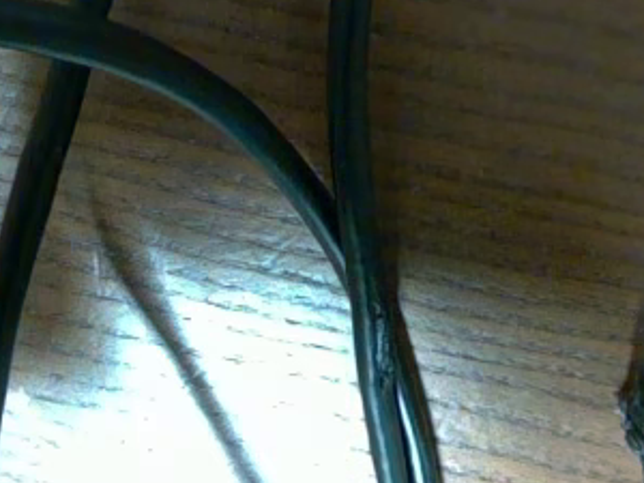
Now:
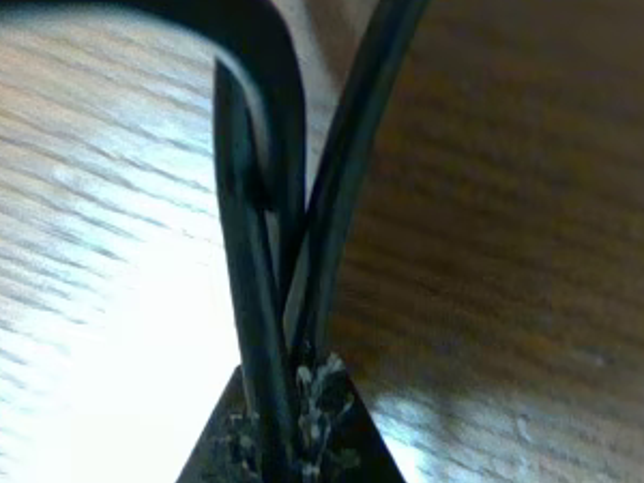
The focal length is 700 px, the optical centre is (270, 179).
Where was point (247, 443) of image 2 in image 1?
on the gripper
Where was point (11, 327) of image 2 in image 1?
out of view
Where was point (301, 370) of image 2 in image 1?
on the gripper
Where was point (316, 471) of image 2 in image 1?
on the gripper
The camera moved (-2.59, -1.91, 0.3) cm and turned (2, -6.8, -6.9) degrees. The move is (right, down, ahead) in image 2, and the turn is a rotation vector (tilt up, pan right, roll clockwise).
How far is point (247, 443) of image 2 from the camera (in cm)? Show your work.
In image 1: it moves with the camera, so can't triangulate
Depth by eye ~ 7.0 cm
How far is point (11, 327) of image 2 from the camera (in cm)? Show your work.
In image 1: out of view, so can't triangulate
Depth by eye ~ 11.2 cm
